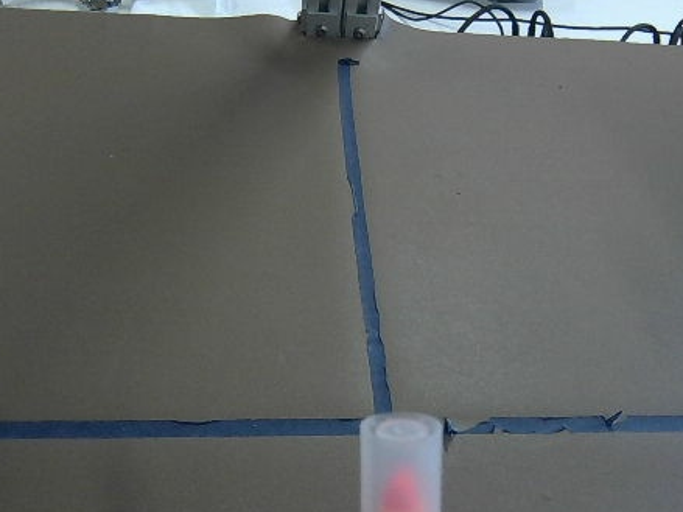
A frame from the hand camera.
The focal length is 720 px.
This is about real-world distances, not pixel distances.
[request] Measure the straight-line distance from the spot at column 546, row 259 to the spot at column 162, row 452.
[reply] 273 millimeters.
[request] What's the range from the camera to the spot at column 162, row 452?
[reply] 363 millimeters.
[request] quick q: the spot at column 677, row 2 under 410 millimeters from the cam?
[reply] No.
